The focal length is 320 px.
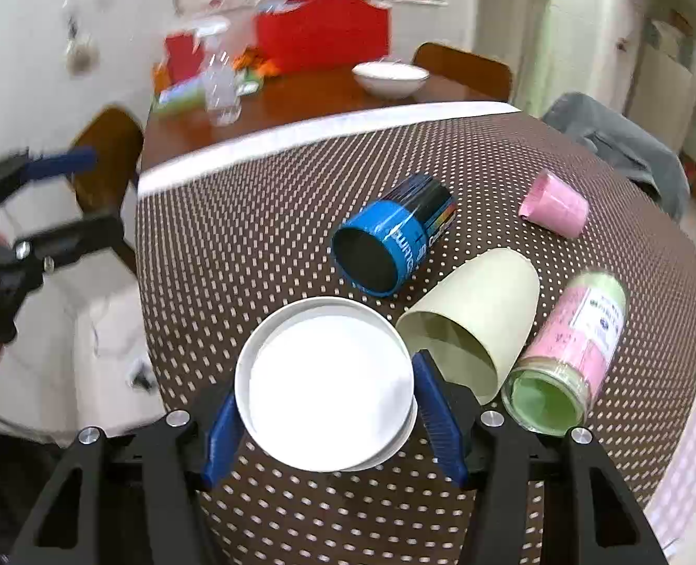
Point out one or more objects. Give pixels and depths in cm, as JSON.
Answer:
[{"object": "white cup", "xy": [329, 384], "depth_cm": 9.9}, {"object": "green cup", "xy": [478, 319], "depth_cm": 16.4}]

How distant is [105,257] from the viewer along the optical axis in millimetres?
1037

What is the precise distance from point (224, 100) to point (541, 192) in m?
0.55

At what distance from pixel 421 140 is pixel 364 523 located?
1.608 ft

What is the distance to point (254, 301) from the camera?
0.26 meters

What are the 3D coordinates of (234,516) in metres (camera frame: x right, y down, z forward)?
(-0.069, 0.146, 0.151)

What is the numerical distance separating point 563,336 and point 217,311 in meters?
0.26

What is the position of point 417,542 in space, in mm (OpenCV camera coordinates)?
(44, 158, 145)

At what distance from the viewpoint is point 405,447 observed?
18.7cm

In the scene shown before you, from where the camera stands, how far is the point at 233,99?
0.52 meters

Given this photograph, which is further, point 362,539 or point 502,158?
point 502,158

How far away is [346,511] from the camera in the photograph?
161mm

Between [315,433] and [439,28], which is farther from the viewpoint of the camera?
[439,28]

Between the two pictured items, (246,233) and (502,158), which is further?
(502,158)

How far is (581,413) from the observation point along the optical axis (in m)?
0.15

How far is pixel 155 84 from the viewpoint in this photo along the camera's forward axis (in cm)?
66.7

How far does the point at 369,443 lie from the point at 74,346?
4.976ft

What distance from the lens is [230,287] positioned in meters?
0.27
